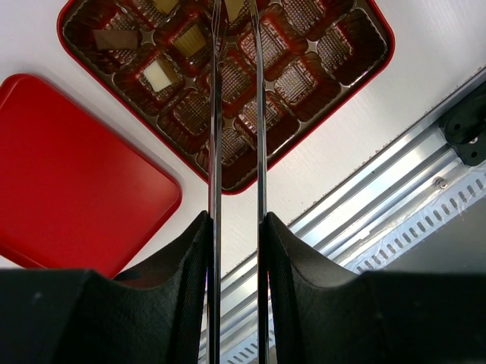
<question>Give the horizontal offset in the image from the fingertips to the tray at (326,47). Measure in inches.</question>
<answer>3.1 to the right</answer>
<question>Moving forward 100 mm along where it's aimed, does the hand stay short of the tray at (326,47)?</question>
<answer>yes</answer>
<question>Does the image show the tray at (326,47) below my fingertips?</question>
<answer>no</answer>
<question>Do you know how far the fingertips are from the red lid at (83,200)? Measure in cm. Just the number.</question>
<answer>22.5</answer>
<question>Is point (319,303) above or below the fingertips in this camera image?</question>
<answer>below</answer>
